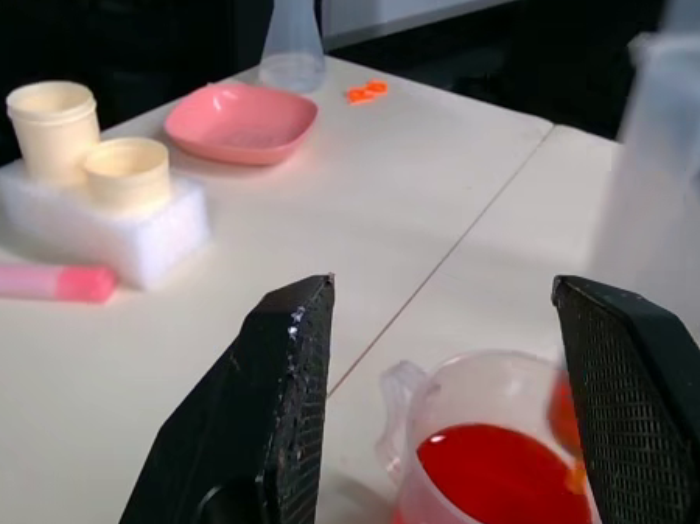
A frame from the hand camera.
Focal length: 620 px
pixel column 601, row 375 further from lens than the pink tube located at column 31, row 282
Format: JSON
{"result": false}
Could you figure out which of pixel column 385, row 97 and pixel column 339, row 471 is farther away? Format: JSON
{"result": "pixel column 385, row 97"}
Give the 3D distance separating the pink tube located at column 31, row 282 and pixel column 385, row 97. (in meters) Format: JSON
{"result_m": 0.471}
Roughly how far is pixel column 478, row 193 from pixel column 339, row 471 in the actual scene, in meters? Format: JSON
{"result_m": 0.336}
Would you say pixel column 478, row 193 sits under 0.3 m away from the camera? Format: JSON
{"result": false}
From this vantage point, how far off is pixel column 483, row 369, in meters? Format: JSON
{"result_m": 0.278}
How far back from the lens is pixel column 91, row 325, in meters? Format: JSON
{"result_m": 0.427}
